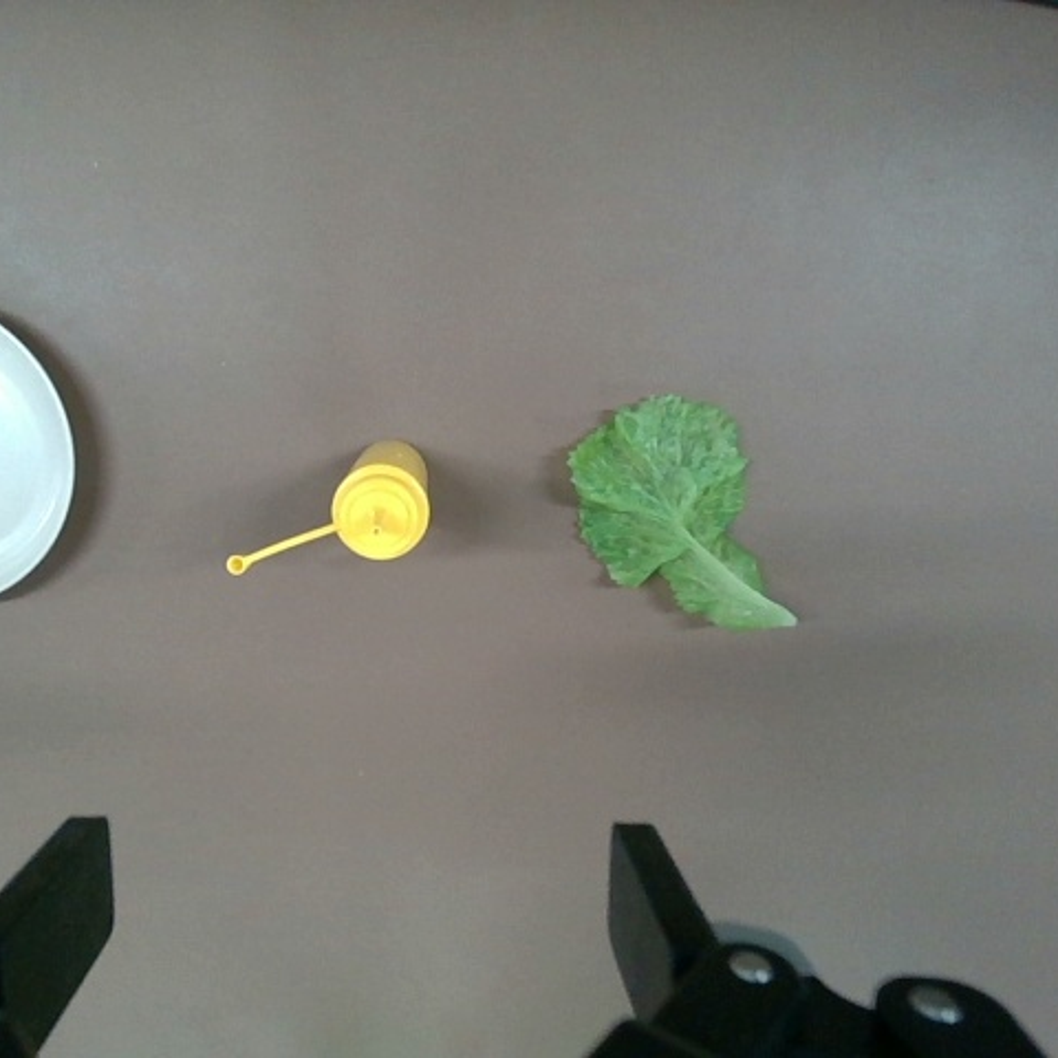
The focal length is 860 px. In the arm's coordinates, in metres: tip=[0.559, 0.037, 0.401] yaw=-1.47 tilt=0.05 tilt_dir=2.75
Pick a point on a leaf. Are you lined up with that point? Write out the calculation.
Leaf: at (662, 472)
Going straight down, the gripper lands at: (416, 526)
Offset right in the image ≈ 0.155 m
Offset up in the image ≈ 0.035 m
Image right, in the arm's axes = (cos(yaw), sin(yaw)) = (cos(-1.47), sin(-1.47)) = (0.101, -0.995)
Image up, in the arm's axes = (-sin(yaw), cos(yaw)) = (0.995, 0.101)
Move = offset right × image right + offset up × image up = 0.155 × (0.101, -0.995) + 0.035 × (0.995, 0.101) = (0.050, -0.151) m
Target = tip + move = (0.559, 0.037) + (0.050, -0.151) = (0.609, -0.114) m
Distance to move = √(0.050² + (-0.151)²) = 0.159 m
Lined up (within 0.02 m)? 0.159 ≥ 0.02, so no
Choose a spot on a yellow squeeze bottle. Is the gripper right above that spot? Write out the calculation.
Yellow squeeze bottle: at (382, 497)
Going straight down, the gripper lands at: (416, 526)
Offset right in the image ≈ -0.012 m
Offset up in the image ≈ 0.037 m
Image right, in the arm's axes = (cos(yaw), sin(yaw)) = (cos(-1.47), sin(-1.47)) = (0.101, -0.995)
Image up, in the arm's axes = (-sin(yaw), cos(yaw)) = (0.995, 0.101)
Move = offset right × image right + offset up × image up = -0.012 × (0.101, -0.995) + 0.037 × (0.995, 0.101) = (0.036, 0.016) m
Target = tip + move = (0.559, 0.037) + (0.036, 0.016) = (0.595, 0.053) m
Distance to move = √(0.036² + 0.016²) = 0.039 m
Lined up (within 0.02 m)? 0.039 ≥ 0.02, so no
